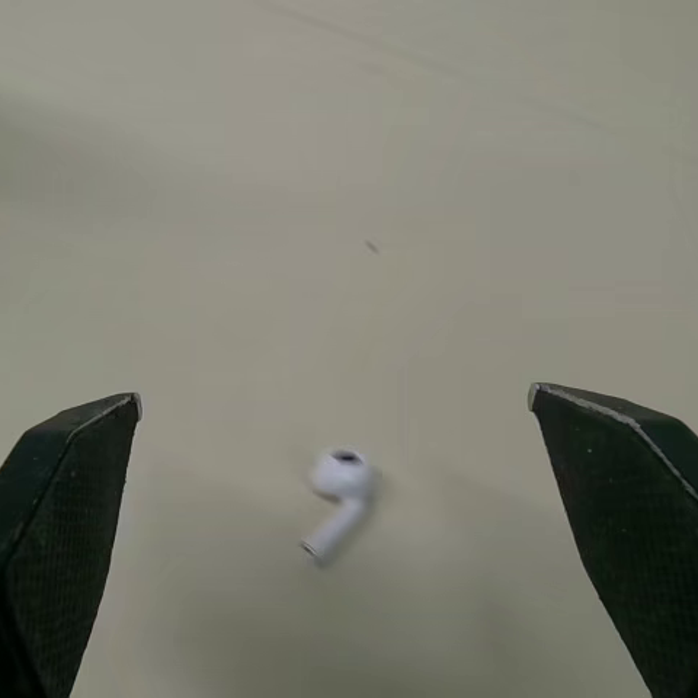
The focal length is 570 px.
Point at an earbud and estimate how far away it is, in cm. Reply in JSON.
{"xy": [342, 476], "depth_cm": 16.2}
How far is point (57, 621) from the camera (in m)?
0.066
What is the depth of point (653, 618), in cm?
6.9
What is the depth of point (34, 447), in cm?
7.2
